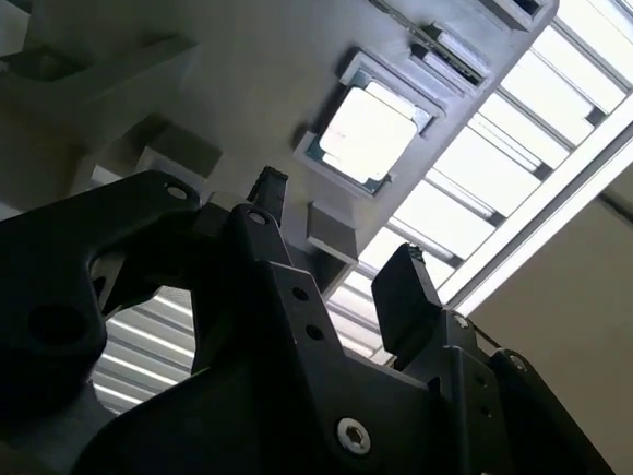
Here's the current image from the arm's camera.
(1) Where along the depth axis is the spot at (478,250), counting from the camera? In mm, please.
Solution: 292 mm
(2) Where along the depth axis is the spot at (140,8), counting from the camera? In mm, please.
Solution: 212 mm
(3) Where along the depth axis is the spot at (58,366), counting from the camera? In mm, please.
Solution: 58 mm
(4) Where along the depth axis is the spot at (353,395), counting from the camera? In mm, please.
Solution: 69 mm
